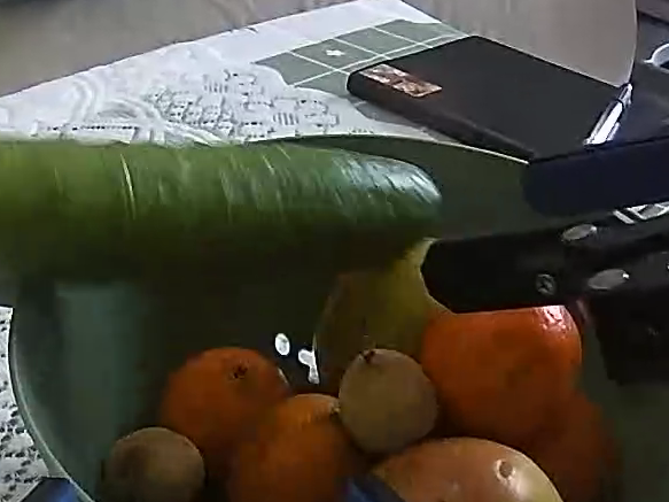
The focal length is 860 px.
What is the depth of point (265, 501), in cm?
22.2
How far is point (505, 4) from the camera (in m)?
0.906
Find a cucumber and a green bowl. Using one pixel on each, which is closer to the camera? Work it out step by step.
Cucumber: pixel (53, 211), depth ≈ 19.5 cm
Green bowl: pixel (91, 350), depth ≈ 23.9 cm
Comparison: 19.5 < 23.9
Closer to the camera: cucumber
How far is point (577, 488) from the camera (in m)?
0.210
